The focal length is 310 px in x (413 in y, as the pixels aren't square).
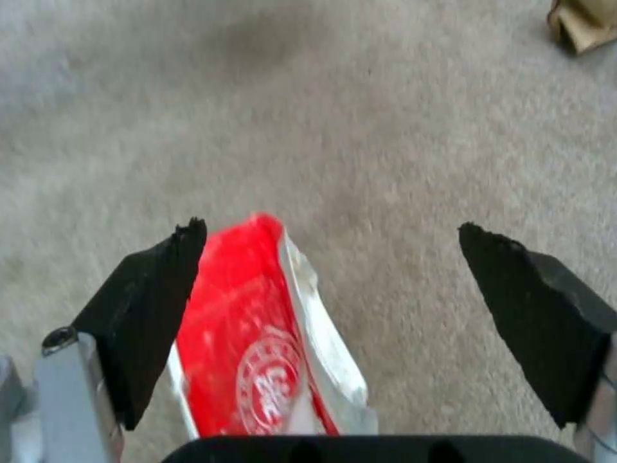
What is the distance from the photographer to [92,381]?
6.4 centimetres

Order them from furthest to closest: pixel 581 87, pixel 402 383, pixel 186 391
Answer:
pixel 581 87 → pixel 402 383 → pixel 186 391

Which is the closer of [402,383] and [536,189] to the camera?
[402,383]

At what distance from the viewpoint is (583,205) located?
0.905 ft

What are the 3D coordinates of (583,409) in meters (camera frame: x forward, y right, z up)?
(0.075, 0.066, -0.032)

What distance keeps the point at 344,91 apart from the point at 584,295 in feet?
0.867

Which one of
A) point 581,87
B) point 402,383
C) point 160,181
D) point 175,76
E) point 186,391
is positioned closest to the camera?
point 186,391

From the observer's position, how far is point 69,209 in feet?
0.721

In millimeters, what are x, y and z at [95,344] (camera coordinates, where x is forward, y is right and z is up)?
(68, -47, -18)

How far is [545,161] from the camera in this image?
296mm

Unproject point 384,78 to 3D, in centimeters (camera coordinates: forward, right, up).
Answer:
(32.9, 7.9, 12.3)

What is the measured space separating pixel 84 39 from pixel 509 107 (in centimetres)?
43.5

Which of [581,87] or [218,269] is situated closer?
[218,269]

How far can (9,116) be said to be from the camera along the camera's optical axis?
0.250 metres

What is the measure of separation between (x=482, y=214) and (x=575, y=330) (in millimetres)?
204

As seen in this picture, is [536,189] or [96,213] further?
[536,189]

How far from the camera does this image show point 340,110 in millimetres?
299

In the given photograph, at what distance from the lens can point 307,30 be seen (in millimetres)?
352

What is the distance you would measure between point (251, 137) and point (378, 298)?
0.147 meters

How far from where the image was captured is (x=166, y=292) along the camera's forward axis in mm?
92

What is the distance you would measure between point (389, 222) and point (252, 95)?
156mm

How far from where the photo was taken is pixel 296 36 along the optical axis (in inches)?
13.57
